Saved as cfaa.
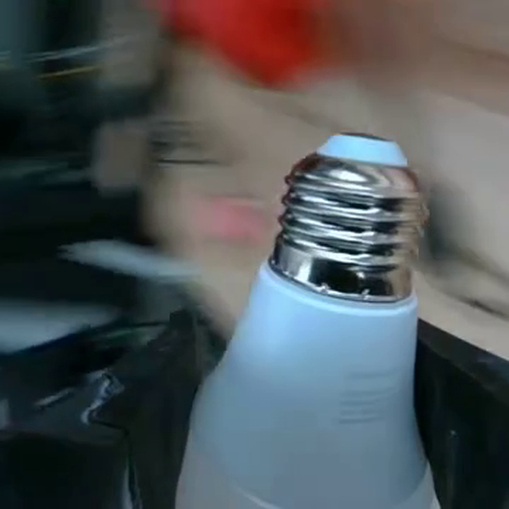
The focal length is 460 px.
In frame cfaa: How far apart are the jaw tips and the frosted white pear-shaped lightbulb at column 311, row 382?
29 mm
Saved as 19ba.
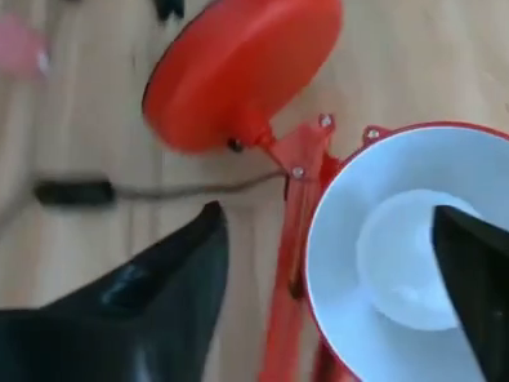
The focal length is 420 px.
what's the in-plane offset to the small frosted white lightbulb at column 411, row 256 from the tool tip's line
right: 44 mm / down: 56 mm
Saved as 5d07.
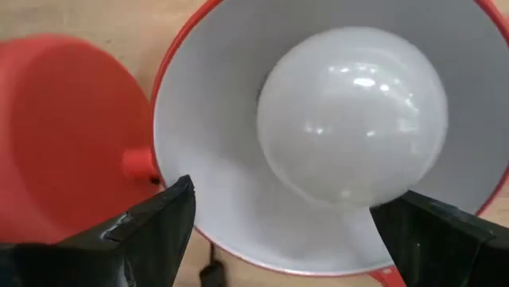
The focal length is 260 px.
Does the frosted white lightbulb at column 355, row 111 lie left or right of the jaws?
right
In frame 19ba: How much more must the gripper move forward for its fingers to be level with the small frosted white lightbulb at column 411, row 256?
66 mm
